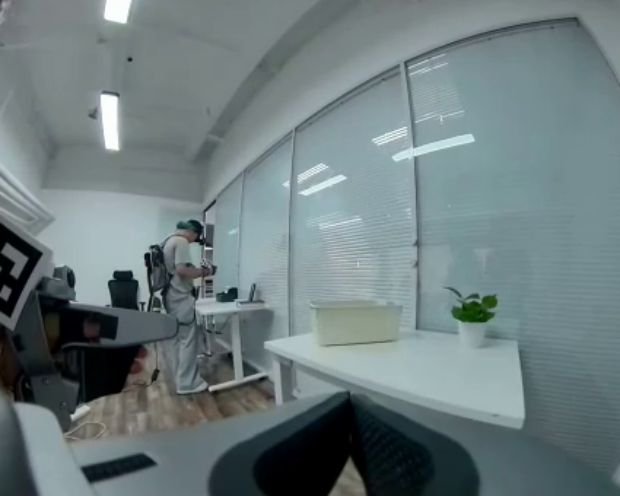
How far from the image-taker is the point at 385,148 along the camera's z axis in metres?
1.215

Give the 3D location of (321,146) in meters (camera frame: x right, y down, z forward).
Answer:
(0.070, -0.789, 1.693)

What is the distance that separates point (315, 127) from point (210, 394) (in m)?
2.430

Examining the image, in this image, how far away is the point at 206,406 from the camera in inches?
57.35

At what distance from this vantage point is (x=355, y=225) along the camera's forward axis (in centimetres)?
132.7

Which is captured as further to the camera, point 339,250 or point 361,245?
point 339,250

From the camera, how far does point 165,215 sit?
4011mm

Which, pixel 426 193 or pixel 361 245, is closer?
pixel 426 193

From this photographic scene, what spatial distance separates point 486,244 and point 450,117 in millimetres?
685

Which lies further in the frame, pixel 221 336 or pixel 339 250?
pixel 221 336

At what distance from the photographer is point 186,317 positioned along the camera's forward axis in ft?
5.925

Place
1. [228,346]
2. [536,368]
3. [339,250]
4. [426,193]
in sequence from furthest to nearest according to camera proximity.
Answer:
[228,346], [339,250], [426,193], [536,368]

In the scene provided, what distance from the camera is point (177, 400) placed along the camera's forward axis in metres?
1.520

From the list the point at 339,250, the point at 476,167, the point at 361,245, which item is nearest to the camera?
the point at 476,167

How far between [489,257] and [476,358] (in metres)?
0.466

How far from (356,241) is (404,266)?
358mm

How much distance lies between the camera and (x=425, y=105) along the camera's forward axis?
1041 millimetres

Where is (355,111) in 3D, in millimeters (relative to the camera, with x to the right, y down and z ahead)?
(279, -975, 1461)

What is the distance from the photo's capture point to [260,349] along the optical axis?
216.0cm

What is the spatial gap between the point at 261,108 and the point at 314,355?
3093mm

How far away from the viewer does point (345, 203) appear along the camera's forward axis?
1.415 m

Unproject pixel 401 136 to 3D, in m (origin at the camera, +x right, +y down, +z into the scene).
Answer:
(0.486, -0.648, 1.134)

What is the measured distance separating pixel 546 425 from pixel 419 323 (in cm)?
75.2
